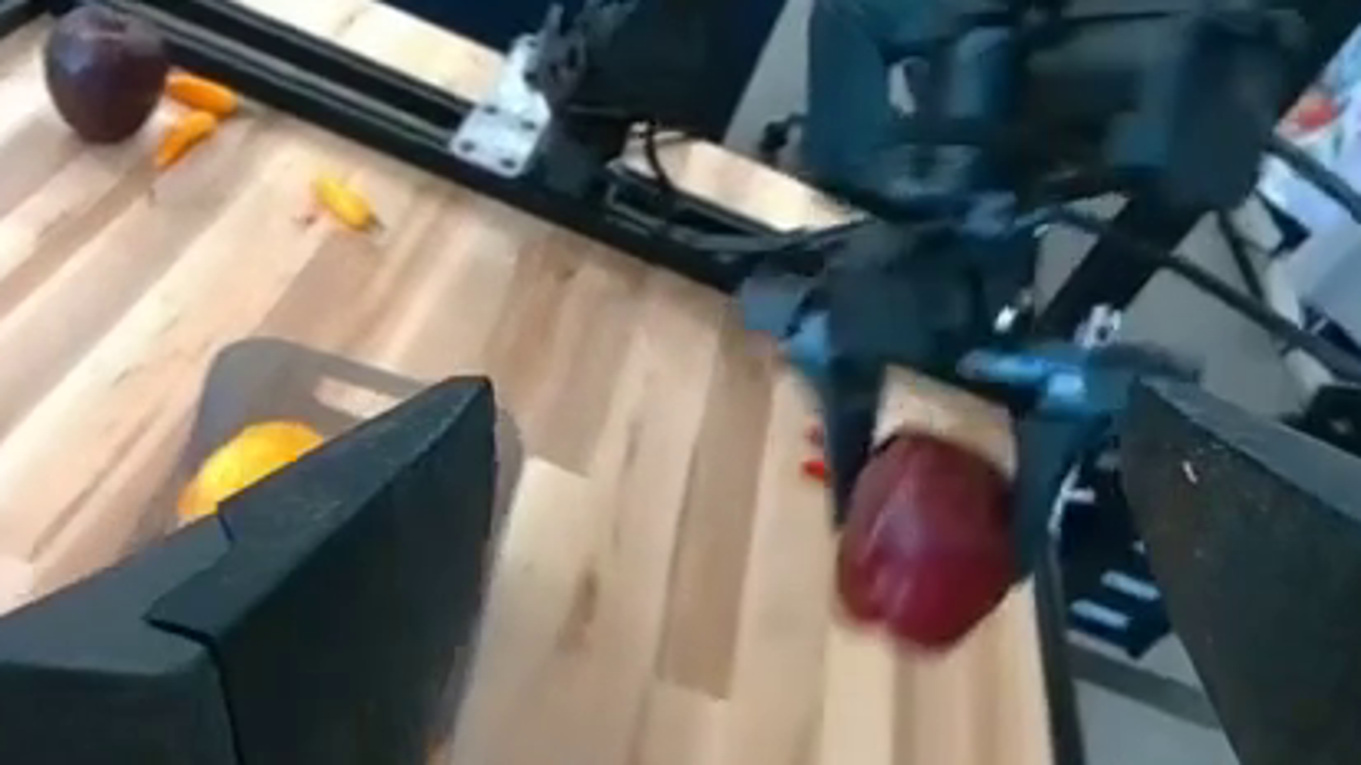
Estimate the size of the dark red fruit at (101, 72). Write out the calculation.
True span ≈ 7.3 cm
Opposite edges: (82, 135), (119, 15)
Span in pixels = sqrt((119 - 82)^2 + (135 - 15)^2) = 126 px
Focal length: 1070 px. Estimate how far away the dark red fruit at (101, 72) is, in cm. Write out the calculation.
Distance = focal length * true span / span in pixels = 1070 * 7.3 / 126 = 62.0 cm
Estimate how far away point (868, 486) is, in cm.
43.3
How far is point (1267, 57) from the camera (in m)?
0.356
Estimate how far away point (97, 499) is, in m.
0.473
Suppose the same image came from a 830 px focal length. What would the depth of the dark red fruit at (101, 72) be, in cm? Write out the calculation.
Distance = focal length * true span / span in pixels = 830 * 7.3 / 126 = 48.1 cm
